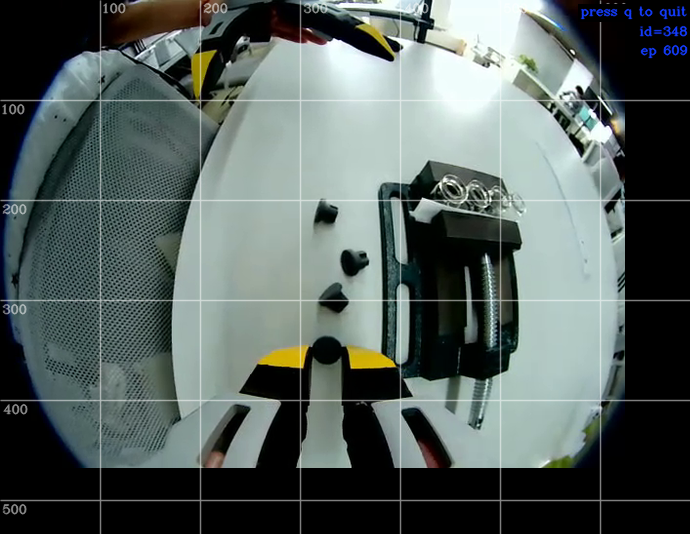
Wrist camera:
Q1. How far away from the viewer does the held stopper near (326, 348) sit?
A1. Around 12.0 centimeters

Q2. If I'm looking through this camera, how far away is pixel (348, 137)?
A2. Around 18.5 centimeters

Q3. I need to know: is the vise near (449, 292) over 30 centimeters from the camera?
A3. No

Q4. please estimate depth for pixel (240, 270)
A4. Around 14.8 centimeters

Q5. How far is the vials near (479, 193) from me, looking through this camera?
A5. Around 10.8 centimeters

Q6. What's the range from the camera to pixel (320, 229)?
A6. Around 15.5 centimeters

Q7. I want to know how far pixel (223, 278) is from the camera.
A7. Around 14.7 centimeters

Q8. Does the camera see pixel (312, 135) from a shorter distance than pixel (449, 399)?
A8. No

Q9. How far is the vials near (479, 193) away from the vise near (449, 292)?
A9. Around 7.1 centimeters

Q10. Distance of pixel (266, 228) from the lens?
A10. Around 15.8 centimeters

